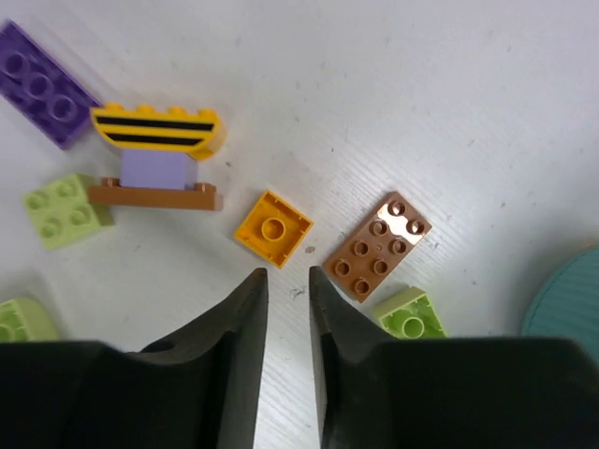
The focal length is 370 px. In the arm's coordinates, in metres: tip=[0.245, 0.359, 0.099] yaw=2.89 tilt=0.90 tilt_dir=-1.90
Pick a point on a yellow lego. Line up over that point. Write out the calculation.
Yellow lego: at (273, 229)
Going straight down, the gripper lands at: (283, 264)
Error right in the image ≈ -0.005 m
Error up in the image ≈ 0.019 m
Image right, in the arm's axes = (cos(yaw), sin(yaw)) = (cos(2.89), sin(2.89)) = (-0.969, 0.249)
Image up, in the arm's axes = (-sin(yaw), cos(yaw)) = (-0.249, -0.969)
Move = error right × image right + error up × image up = -0.005 × (-0.969, 0.249) + 0.019 × (-0.249, -0.969) = (0.000, -0.020) m
Target = tip + move = (0.245, 0.359) + (0.000, -0.020) = (0.245, 0.339) m
Length of the move = √(0.000² + (-0.020)²) = 0.02000 m
Already lined up (within 0.02 m)? 0.02000 ≥ 0.02, so no
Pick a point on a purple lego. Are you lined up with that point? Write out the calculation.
Purple lego: at (36, 84)
Going straight down, the gripper lands at: (283, 264)
Error right in the image ≈ -0.128 m
Error up in the image ≈ 0.096 m
Image right, in the arm's axes = (cos(yaw), sin(yaw)) = (cos(2.89), sin(2.89)) = (-0.969, 0.249)
Image up, in the arm's axes = (-sin(yaw), cos(yaw)) = (-0.249, -0.969)
Move = error right × image right + error up × image up = -0.128 × (-0.969, 0.249) + 0.096 × (-0.249, -0.969) = (0.100, -0.125) m
Target = tip + move = (0.245, 0.359) + (0.100, -0.125) = (0.345, 0.234) m
Length of the move = √(0.100² + (-0.125)²) = 0.160 m
Lined up (within 0.02 m)? 0.160 ≥ 0.02, so no
